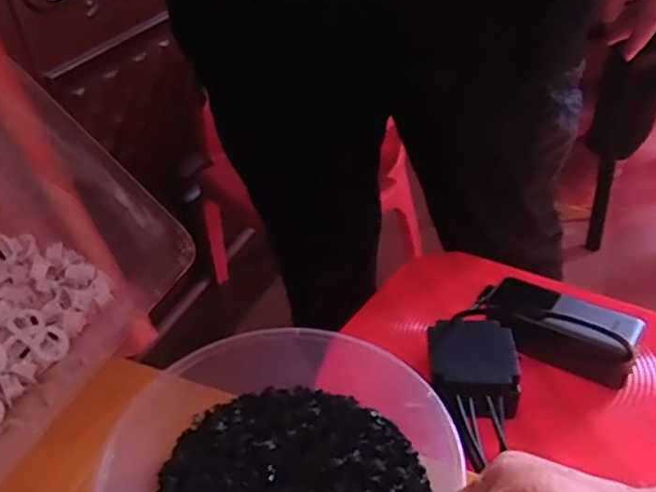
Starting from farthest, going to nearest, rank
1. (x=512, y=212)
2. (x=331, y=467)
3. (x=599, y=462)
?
(x=512, y=212), (x=599, y=462), (x=331, y=467)

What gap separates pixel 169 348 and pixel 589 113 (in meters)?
1.12

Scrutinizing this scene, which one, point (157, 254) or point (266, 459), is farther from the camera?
point (157, 254)

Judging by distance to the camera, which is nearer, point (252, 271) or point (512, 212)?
point (512, 212)

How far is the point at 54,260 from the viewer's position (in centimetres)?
62.8

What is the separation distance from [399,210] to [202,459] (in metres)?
0.84

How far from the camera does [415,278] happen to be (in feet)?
2.44

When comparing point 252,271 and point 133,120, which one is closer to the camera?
point 133,120

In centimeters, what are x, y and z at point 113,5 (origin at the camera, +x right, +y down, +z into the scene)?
(-38.7, -43.4, 106.4)

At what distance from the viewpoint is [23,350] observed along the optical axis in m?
0.56

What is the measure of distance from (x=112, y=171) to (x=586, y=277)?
3.923 ft

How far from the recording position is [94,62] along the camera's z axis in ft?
3.50

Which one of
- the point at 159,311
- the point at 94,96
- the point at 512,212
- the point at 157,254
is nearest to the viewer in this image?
the point at 157,254

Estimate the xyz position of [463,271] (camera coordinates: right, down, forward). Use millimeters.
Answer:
(155, 29, 729)

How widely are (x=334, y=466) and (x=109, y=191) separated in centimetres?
33.8

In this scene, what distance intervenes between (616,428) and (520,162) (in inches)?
11.33

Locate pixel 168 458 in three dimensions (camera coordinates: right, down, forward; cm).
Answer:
(-12.4, 16.4, 47.2)

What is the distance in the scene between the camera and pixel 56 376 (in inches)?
22.26

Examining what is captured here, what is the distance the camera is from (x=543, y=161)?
70.3 cm

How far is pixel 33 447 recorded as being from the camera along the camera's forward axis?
0.52 m

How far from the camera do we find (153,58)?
3.873 ft

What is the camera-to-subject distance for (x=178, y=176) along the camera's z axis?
52.79 inches

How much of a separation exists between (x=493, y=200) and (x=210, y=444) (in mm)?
432
